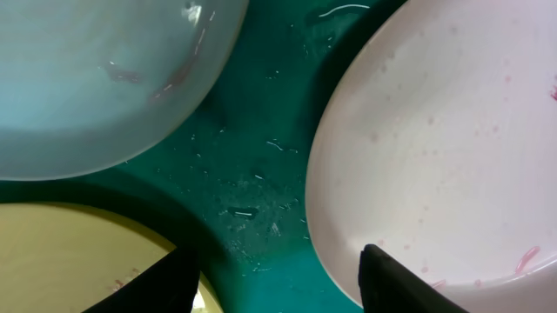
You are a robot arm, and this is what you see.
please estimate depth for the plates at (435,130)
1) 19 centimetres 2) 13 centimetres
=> 2
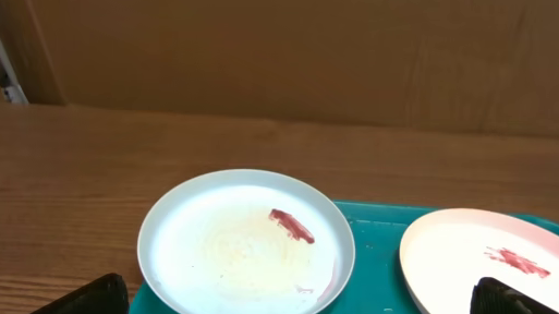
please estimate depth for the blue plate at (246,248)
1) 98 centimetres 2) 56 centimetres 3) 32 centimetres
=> 3
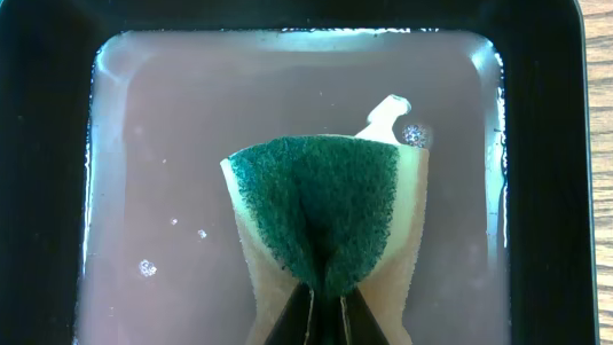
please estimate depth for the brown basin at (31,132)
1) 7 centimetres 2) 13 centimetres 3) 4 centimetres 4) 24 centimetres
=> 2
